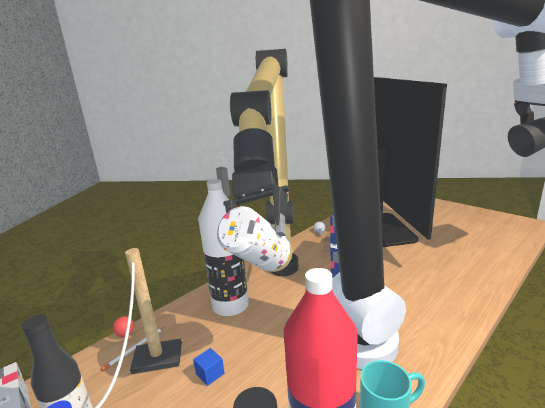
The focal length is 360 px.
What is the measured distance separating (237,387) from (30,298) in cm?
194.8

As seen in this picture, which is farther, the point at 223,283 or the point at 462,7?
the point at 223,283

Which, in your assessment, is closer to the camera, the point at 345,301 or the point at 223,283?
the point at 345,301

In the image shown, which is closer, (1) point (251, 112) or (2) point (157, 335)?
(1) point (251, 112)

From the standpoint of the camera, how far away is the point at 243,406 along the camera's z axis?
1.592 ft

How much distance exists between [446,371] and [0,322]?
84.24 inches

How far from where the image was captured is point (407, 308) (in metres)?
0.82

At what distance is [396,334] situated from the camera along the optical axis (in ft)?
2.28

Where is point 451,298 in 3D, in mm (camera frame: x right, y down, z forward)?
(411, 219, 836)

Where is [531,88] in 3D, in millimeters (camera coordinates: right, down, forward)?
(523, -235, 736)

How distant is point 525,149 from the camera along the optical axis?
78.5 centimetres

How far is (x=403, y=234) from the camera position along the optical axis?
44.09 inches

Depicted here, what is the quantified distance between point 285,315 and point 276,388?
195mm

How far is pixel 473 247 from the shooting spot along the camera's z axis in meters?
1.04

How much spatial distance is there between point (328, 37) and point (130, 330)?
693 millimetres

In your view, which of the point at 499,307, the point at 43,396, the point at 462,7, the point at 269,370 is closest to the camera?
the point at 43,396

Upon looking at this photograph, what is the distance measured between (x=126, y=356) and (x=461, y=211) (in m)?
1.13

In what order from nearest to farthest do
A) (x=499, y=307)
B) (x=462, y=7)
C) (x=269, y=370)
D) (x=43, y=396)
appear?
1. (x=43, y=396)
2. (x=462, y=7)
3. (x=269, y=370)
4. (x=499, y=307)

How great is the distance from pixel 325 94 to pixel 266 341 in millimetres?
507

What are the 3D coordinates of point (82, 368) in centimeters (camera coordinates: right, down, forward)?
(-37.4, 32.4, 71.7)

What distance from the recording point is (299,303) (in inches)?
16.78

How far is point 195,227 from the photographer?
2.82m

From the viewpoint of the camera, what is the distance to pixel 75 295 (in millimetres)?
2066
